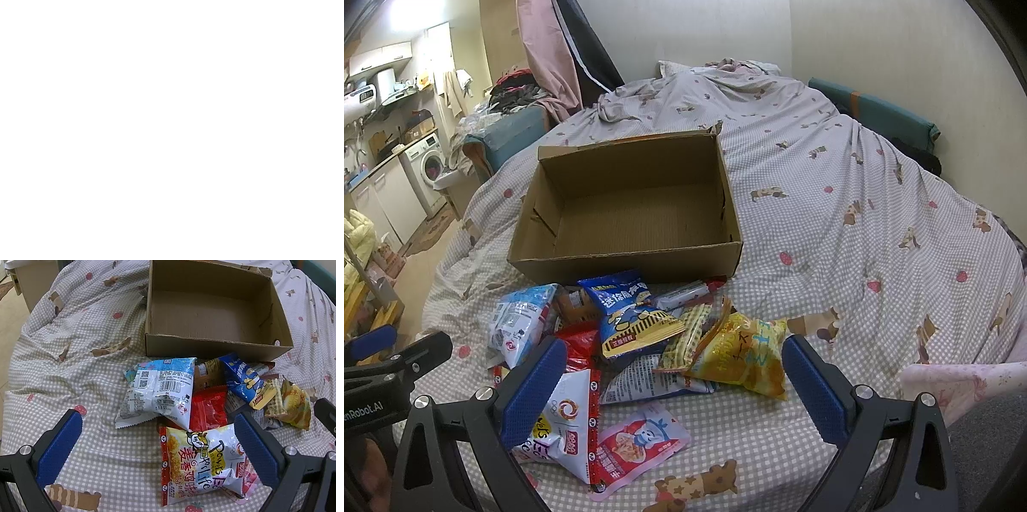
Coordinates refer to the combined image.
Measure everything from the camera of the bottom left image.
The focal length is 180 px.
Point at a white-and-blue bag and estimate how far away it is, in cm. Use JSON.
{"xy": [159, 392], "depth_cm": 21.5}
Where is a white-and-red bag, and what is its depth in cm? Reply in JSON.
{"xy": [203, 462], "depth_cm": 16.2}
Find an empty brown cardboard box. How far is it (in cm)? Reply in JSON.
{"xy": [217, 345], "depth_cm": 27.3}
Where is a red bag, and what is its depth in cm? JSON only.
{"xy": [207, 412], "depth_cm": 22.0}
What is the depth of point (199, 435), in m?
0.173
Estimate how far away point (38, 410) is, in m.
0.226
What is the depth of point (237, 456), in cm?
16.0
